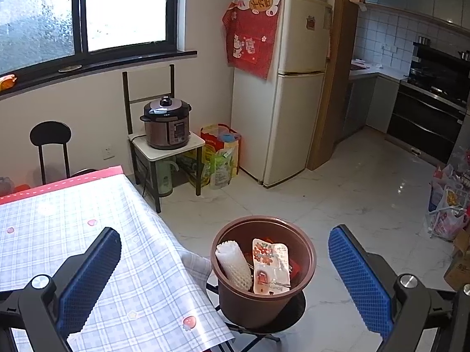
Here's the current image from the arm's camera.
The fridge at (287, 85) and the plaid cover at (57, 253): distance? I need it in inches. Return JSON.
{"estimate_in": 58.2}

Compare the white snack wrapper at (271, 265) with the pressure cooker at (166, 123): which one is closer to the camera? Return JSON.
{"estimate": "white snack wrapper"}

I want to know how far the black chair at (50, 133) is from the camera. I need it in inches. Return JSON.
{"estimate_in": 41.4}

Width across the pressure cooker at (166, 123), please. I need it in inches. Return JSON.
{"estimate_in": 10.4}

